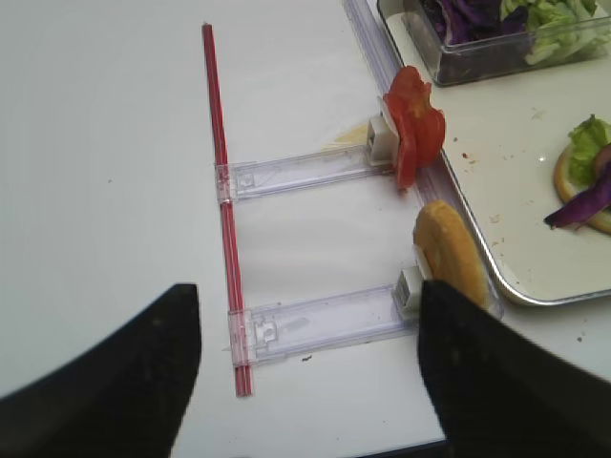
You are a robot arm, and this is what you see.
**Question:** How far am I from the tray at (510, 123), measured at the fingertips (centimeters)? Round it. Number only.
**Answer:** 37

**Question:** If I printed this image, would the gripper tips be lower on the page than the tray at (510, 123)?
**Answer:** yes

